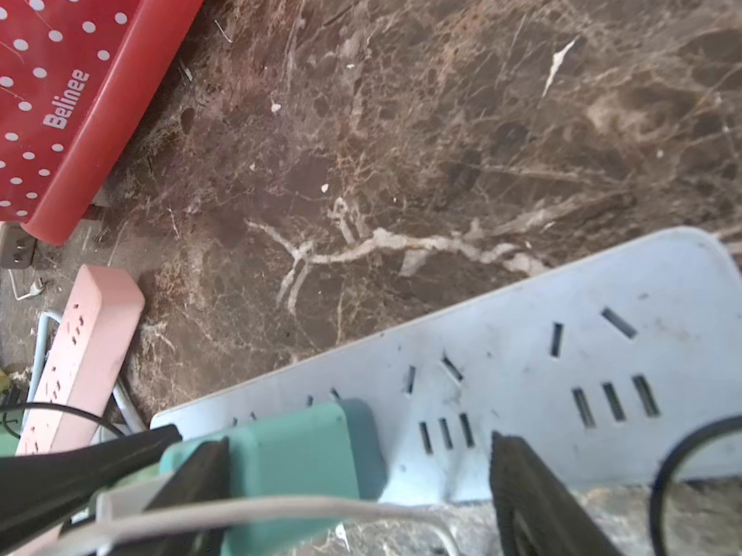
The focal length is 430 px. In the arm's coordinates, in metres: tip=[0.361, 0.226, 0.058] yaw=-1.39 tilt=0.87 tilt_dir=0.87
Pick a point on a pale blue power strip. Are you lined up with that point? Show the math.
Pale blue power strip: pixel (614, 353)
Going straight down, the gripper lands at: (459, 415)
Gap right in the picture ≈ 0.043 m
Gap up in the picture ≈ 0.021 m
Picture right, in the arm's axes = (cos(yaw), sin(yaw)) = (cos(-1.39), sin(-1.39)) = (0.180, -0.984)
Picture up, in the arm's axes = (-sin(yaw), cos(yaw)) = (0.984, 0.180)
Move = gap right × picture right + gap up × picture up = 0.043 × (0.180, -0.984) + 0.021 × (0.984, 0.180) = (0.028, -0.039) m
New position = tip + move = (0.361, 0.226) + (0.028, -0.039) = (0.389, 0.187) m
Distance to move = √(0.028² + (-0.039)²) = 0.048 m
Lined up (within 0.02 m)? 0.048 ≥ 0.02, so no
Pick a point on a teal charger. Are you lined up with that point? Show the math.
Teal charger: pixel (297, 459)
Going straight down, the gripper lands at: (459, 415)
Gap right in the picture ≈ -0.021 m
Gap up in the picture ≈ -0.003 m
Picture right, in the arm's axes = (cos(yaw), sin(yaw)) = (cos(-1.39), sin(-1.39)) = (0.180, -0.984)
Picture up, in the arm's axes = (-sin(yaw), cos(yaw)) = (0.984, 0.180)
Move = gap right × picture right + gap up × picture up = -0.021 × (0.180, -0.984) + (-0.003) × (0.984, 0.180) = (-0.007, 0.020) m
New position = tip + move = (0.361, 0.226) + (-0.007, 0.020) = (0.354, 0.246) m
Distance to move = √((-0.007)² + 0.020²) = 0.021 m
Lined up (within 0.02 m)? 0.021 ≥ 0.02, so no
